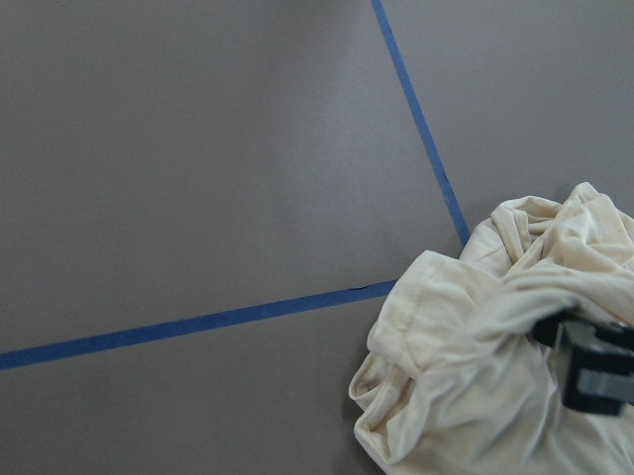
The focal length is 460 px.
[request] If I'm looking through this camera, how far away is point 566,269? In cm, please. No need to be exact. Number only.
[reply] 29
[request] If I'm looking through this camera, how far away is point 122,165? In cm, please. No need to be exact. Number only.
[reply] 34
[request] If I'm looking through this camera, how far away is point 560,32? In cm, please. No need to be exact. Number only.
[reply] 48
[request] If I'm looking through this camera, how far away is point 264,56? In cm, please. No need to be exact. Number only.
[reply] 40
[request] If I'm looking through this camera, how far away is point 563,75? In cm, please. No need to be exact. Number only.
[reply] 45
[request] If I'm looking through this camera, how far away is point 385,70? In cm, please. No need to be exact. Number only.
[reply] 41
